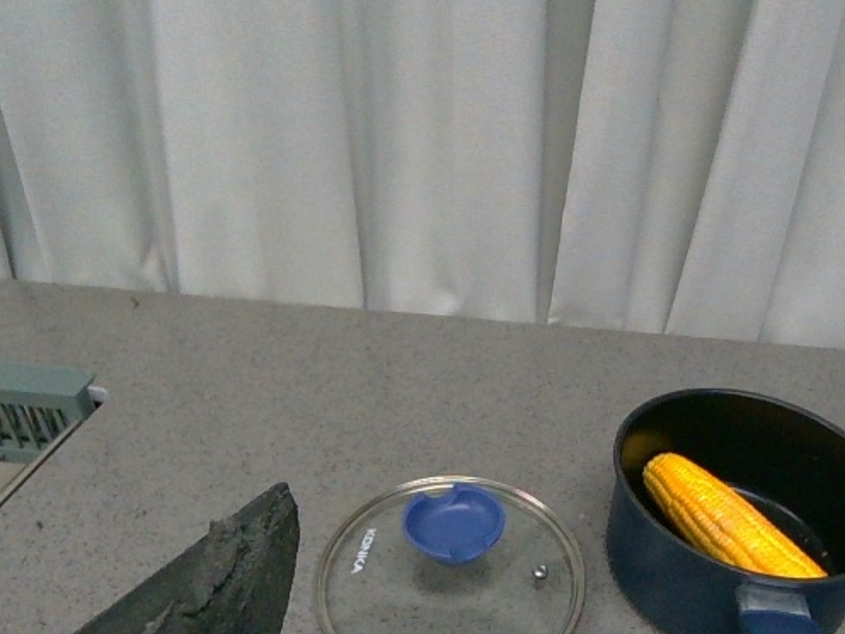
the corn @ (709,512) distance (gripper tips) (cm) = 33.1
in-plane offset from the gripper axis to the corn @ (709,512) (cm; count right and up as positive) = 10.8, -20.4
